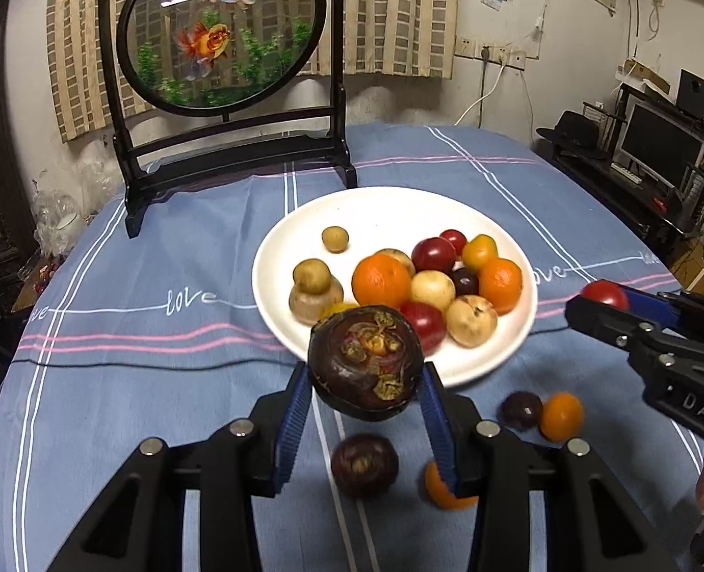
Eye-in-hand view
[request] Find the depth of the white plate @ (389, 210).
[1] 70.1 centimetres
[2] 18.5 centimetres
[3] 36.0 centimetres
[4] 9.5 centimetres
[reply] 3
[request] what depth is point (225, 124) at
[1] 240.7 centimetres
[2] 39.0 centimetres
[3] 131.2 centimetres
[4] 71.5 centimetres
[reply] 2
[request] How far into the scene is the dark purple mangosteen @ (366, 363), counting from the camera?
[1] 6.6 centimetres
[2] 10.6 centimetres
[reply] 2
[request] What's the camera depth reading for point (189, 266)?
[1] 60.3 centimetres
[2] 30.6 centimetres
[3] 118.7 centimetres
[4] 15.5 centimetres
[reply] 2
[request] Please give distance of point (325, 508) from the white plate @ (389, 210).
[1] 104.9 centimetres
[2] 31.0 centimetres
[3] 16.8 centimetres
[4] 57.0 centimetres
[reply] 2
[request] Does point (444, 101) lie beyond 78 centimetres of the camera?
[1] No
[2] Yes
[reply] 2
